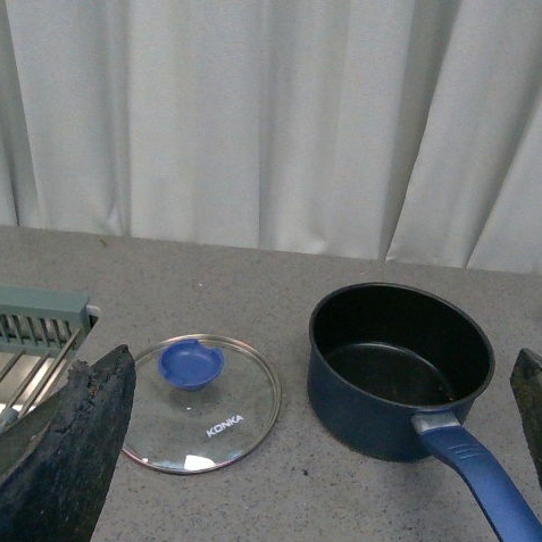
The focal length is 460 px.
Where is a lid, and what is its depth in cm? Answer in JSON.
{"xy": [206, 403], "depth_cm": 45.3}
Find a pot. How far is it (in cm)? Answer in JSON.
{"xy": [400, 366], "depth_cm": 50.6}
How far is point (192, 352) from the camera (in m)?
0.439
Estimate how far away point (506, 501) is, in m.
0.278
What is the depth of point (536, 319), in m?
0.609
